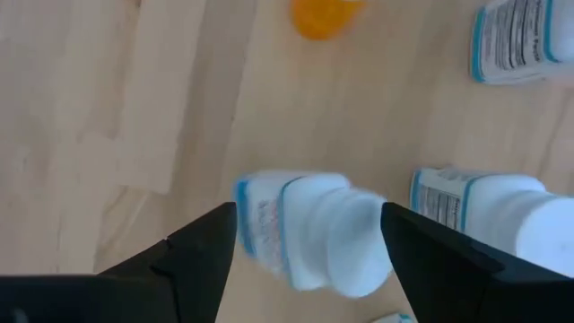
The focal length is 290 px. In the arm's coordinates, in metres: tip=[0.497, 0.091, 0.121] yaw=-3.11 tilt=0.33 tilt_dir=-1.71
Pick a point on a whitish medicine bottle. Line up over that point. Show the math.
Whitish medicine bottle: at (309, 225)
Going straight down, the gripper lands at: (312, 209)
Offset right in the image ~ -0.001 m
Offset up in the image ~ -0.006 m
Image right, in the arm's axes = (cos(yaw), sin(yaw)) = (cos(-3.11), sin(-3.11)) = (-1.000, -0.032)
Image up, in the arm's axes = (-sin(yaw), cos(yaw)) = (0.032, -1.000)
Move = offset right * image right + offset up * image up = -0.001 * (-1.000, -0.032) + (-0.006) * (0.032, -1.000) = (0.001, 0.006) m
Goal = tip + move = (0.497, 0.091) + (0.001, 0.006) = (0.498, 0.097) m
Length of the move = sqrt(0.001**2 + 0.006**2) = 0.006 m
Lined up to begin with (within 0.02 m)? 0.006 < 0.02, so yes
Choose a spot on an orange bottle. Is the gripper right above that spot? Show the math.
Orange bottle: at (321, 16)
Going straight down, the gripper lands at: (312, 209)
Offset right in the image ~ 0.013 m
Offset up in the image ~ 0.105 m
Image right, in the arm's axes = (cos(yaw), sin(yaw)) = (cos(-3.11), sin(-3.11)) = (-1.000, -0.032)
Image up, in the arm's axes = (-sin(yaw), cos(yaw)) = (0.032, -1.000)
Move = offset right * image right + offset up * image up = 0.013 * (-1.000, -0.032) + 0.105 * (0.032, -1.000) = (-0.010, -0.105) m
Goal = tip + move = (0.497, 0.091) + (-0.010, -0.105) = (0.487, -0.014) m
Length of the move = sqrt((-0.010)**2 + (-0.105)**2) = 0.105 m
Lined up (within 0.02 m)? 0.105 >= 0.02, so no
